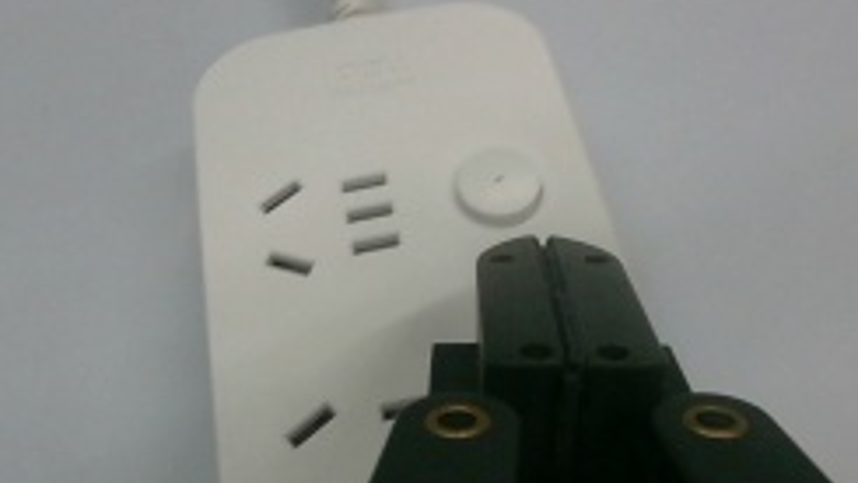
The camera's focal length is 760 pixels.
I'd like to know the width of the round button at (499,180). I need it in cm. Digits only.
1.4
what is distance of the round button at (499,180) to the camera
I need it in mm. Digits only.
131
